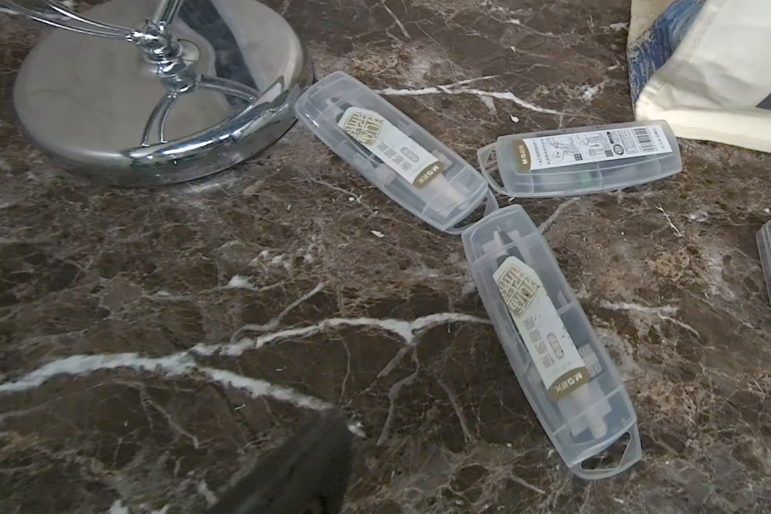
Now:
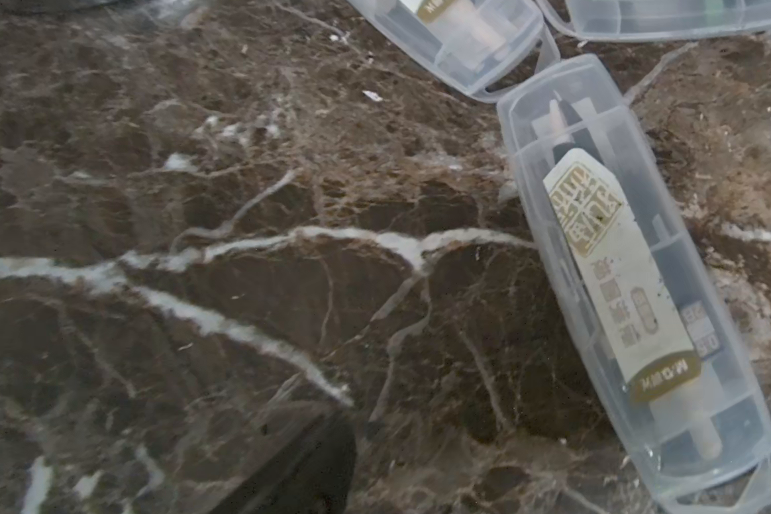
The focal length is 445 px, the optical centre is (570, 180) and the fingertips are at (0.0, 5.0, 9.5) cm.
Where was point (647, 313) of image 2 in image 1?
[557, 347]
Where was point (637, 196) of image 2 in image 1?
[548, 283]
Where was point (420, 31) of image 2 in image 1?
[411, 194]
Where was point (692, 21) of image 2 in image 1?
[574, 185]
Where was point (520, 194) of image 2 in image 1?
[477, 287]
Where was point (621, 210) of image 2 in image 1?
[539, 289]
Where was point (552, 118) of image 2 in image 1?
[495, 242]
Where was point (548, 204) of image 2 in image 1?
[495, 289]
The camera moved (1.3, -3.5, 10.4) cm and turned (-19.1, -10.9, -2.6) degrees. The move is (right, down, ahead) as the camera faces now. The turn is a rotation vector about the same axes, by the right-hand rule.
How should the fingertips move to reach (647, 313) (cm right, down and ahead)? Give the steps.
In image 1: (557, 347)
Lens distortion: small, but non-square pixels can throw off triangulation
Estimated depth ≈ 13.3 cm
Right of the camera ≈ 2.3 cm
Down from the camera ≈ 3.7 cm
Offset = (right, down, depth) - fingertips = (2.3, 3.7, 13.3) - (0.0, 5.0, 9.5) = (2.3, -1.3, 3.8) cm
Would the fingertips close on that exact spot? no
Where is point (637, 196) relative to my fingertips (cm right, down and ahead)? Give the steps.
In image 1: (548, 283)
Lens distortion: small, but non-square pixels can throw off triangulation
Estimated depth ≈ 14.4 cm
Right of the camera = (x - centre x) · depth / focal length = (637 - 570) · 14.4 / 445 = 2.2 cm
Down from the camera = (y - centre y) · depth / focal length = (196 - 180) · 14.4 / 445 = 0.5 cm
Offset = (right, down, depth) - fingertips = (2.2, 0.5, 14.4) - (0.0, 5.0, 9.5) = (2.2, -4.5, 4.9) cm
Would the fingertips close on that exact spot? no
